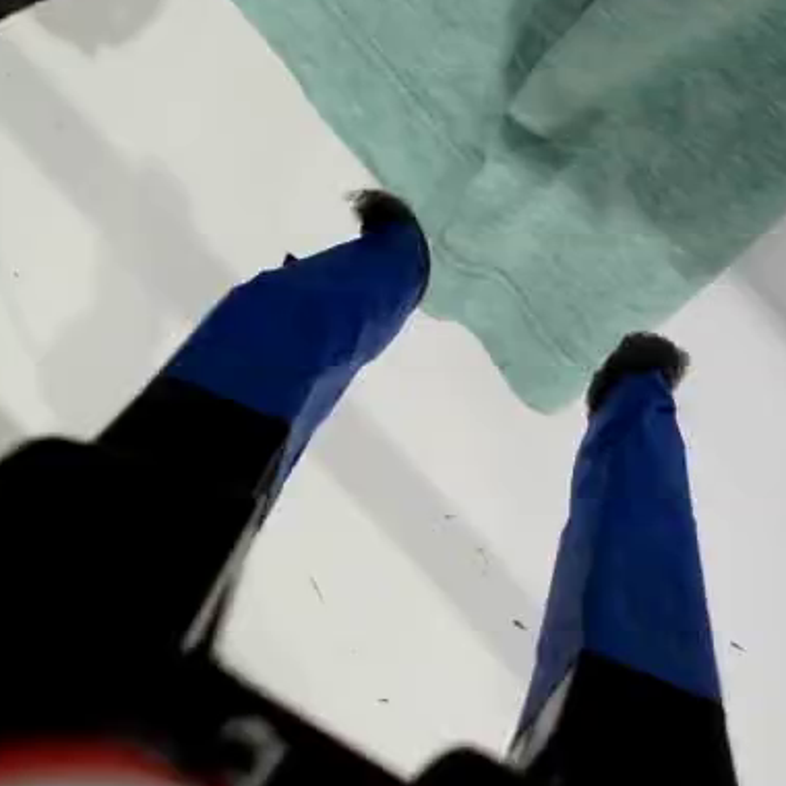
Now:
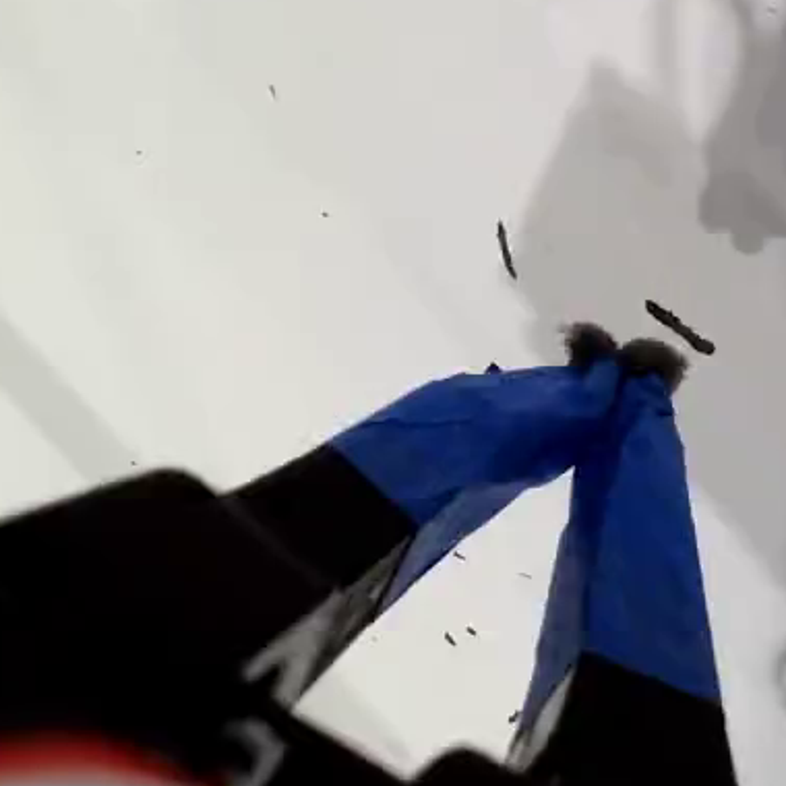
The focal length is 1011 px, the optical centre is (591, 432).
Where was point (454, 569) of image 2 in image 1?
out of view
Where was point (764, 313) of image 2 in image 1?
out of view
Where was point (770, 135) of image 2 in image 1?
out of view
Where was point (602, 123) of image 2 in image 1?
out of view
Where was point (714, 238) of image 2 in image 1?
out of view
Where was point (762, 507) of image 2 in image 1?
out of view
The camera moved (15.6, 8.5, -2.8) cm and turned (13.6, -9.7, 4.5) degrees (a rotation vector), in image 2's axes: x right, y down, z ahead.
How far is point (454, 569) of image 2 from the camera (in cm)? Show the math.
In image 1: out of view, so can't triangulate
Depth by eye ≈ 25.4 cm
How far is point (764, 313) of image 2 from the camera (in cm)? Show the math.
In image 1: out of view, so can't triangulate
Depth by eye ≈ 17.9 cm
